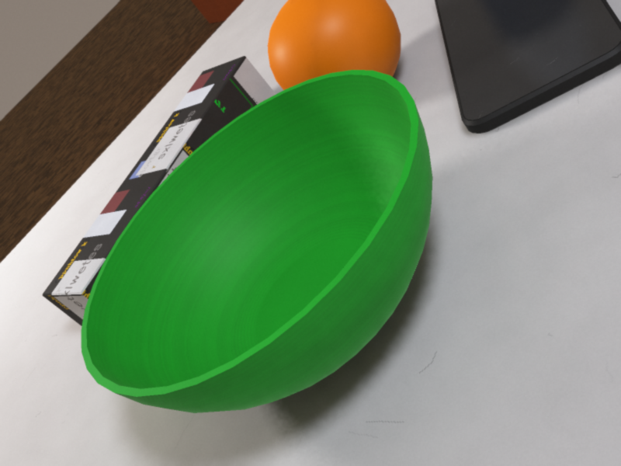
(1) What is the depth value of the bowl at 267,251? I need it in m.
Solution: 0.358
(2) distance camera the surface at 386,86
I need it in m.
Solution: 0.292
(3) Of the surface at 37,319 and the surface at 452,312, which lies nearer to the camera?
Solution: surface at 452,312
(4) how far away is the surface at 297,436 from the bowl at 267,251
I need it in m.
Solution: 0.108
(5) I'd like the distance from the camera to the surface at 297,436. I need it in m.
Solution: 0.275
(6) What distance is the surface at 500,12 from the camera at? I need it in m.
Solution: 0.381
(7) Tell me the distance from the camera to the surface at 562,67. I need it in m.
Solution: 0.317
